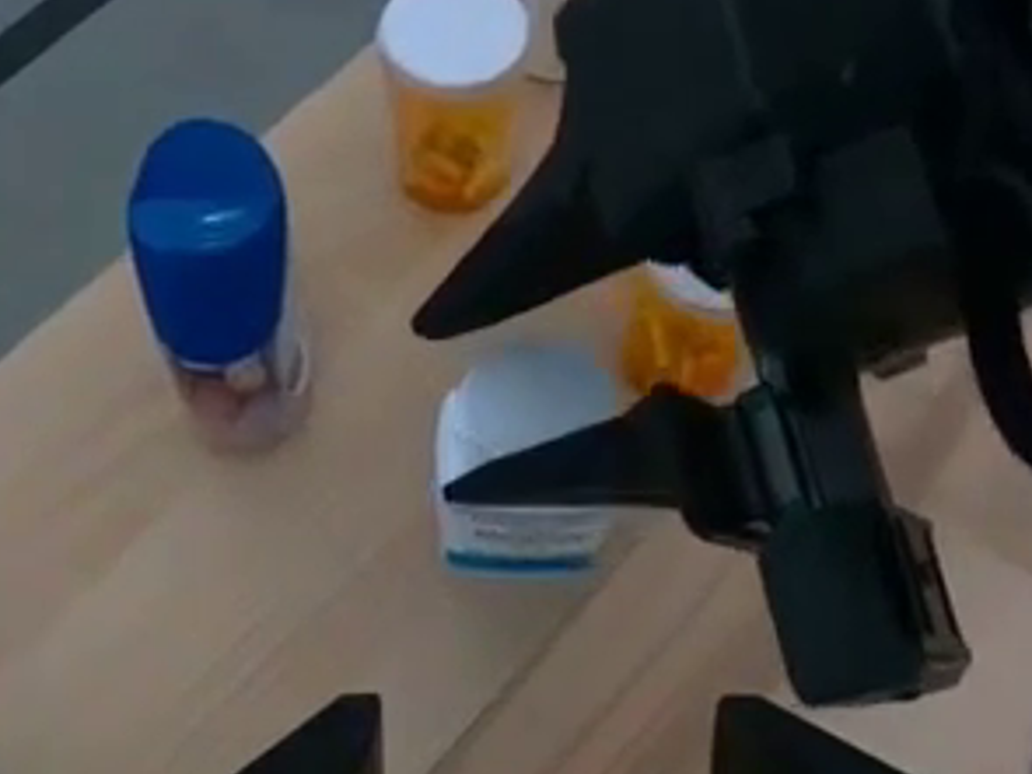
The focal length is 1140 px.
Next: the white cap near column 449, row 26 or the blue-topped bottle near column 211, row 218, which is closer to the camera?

The blue-topped bottle, by the look of it.

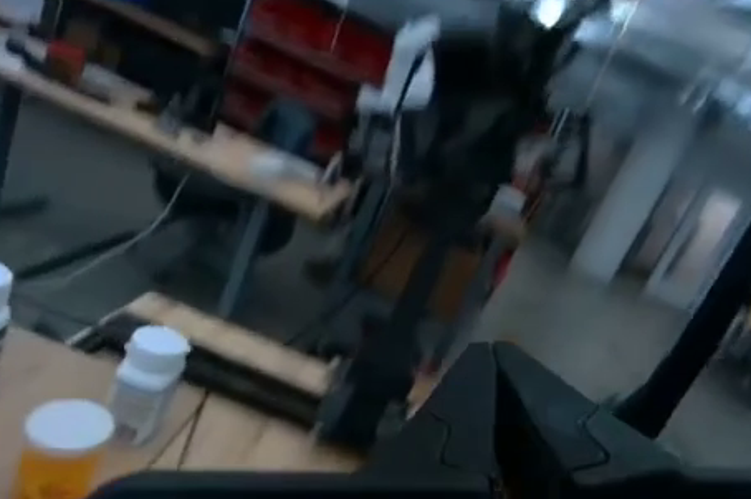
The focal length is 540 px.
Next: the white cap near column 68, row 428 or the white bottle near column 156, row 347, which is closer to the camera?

The white cap, by the look of it.

